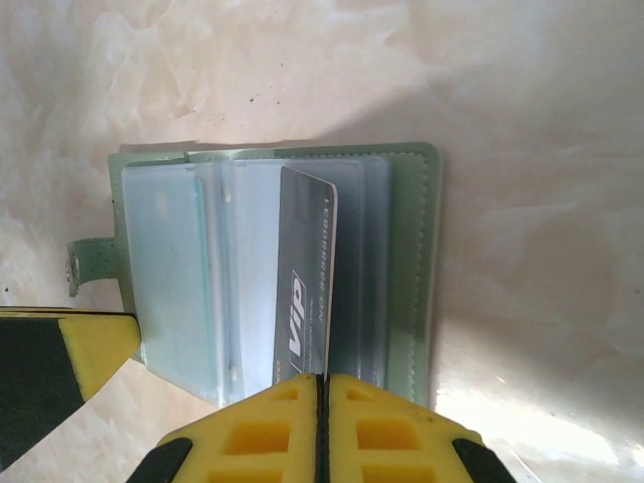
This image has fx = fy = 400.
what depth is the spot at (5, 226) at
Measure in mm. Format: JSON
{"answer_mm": 291}
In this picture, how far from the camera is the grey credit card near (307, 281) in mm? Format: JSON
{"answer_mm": 111}
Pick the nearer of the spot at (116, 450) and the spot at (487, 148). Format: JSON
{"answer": "spot at (487, 148)"}
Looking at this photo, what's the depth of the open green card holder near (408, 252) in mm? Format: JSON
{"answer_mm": 113}
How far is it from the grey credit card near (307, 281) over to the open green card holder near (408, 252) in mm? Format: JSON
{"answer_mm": 30}
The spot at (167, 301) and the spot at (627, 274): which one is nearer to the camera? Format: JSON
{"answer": "spot at (627, 274)"}
